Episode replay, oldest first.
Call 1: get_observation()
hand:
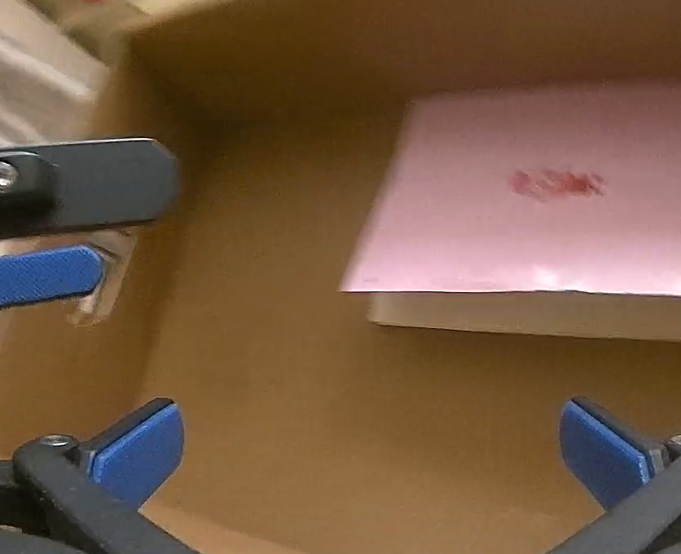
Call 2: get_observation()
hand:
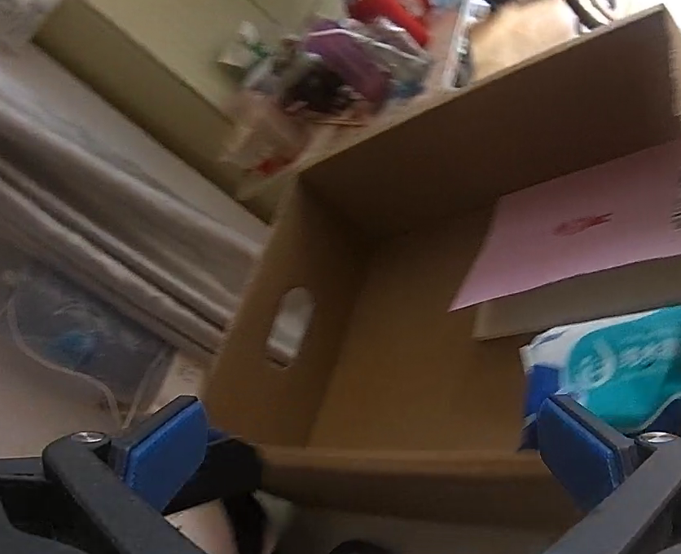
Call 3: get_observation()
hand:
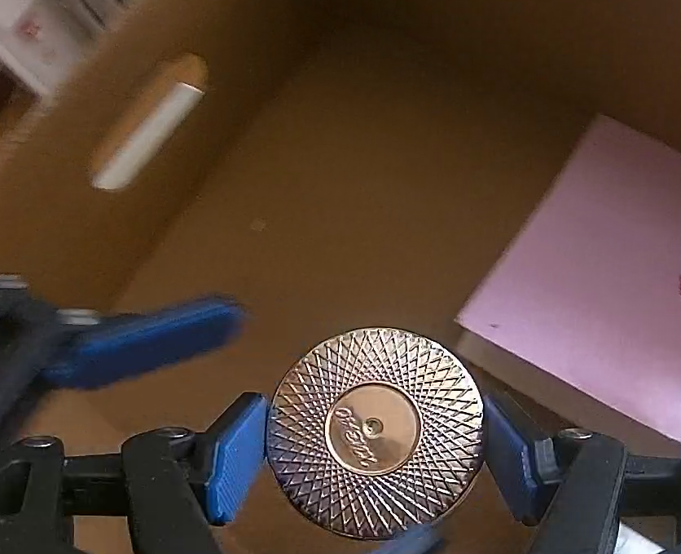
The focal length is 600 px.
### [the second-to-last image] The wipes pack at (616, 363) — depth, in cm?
27.0 cm.

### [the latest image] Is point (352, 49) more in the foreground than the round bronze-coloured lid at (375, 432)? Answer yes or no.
No.

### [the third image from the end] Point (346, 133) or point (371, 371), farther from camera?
Point (346, 133).

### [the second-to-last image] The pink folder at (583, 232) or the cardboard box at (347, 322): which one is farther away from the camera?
The cardboard box.

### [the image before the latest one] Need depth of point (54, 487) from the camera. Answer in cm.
8.4 cm.

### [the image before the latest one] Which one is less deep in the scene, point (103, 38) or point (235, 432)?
Point (235, 432).

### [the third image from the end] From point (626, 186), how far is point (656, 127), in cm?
3.8 cm.

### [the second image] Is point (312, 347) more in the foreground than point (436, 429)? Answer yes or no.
No.

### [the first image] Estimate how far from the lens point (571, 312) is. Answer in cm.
25.4 cm.

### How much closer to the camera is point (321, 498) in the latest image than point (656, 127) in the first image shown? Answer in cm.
14.2 cm.

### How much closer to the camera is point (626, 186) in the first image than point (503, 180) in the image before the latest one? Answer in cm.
21.6 cm.

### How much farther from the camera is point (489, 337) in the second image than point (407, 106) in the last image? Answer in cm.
12.2 cm.

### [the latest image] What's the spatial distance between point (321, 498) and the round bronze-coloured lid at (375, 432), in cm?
1.7 cm.

